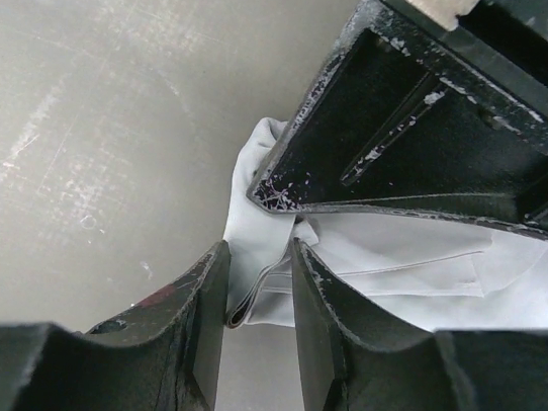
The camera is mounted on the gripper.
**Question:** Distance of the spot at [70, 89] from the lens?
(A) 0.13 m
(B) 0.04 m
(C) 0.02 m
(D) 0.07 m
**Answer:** A

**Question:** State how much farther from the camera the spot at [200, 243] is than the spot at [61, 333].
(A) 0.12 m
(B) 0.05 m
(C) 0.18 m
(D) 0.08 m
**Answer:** A

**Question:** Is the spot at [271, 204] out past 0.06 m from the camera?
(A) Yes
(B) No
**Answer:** A

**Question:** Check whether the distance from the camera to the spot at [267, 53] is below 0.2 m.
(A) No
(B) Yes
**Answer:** B

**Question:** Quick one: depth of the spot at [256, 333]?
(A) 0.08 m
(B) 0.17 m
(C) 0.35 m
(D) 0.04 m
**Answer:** B

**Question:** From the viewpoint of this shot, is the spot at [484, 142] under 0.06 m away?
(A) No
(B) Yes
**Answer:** A

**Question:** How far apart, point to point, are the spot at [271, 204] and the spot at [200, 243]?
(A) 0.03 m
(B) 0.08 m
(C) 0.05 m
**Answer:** A

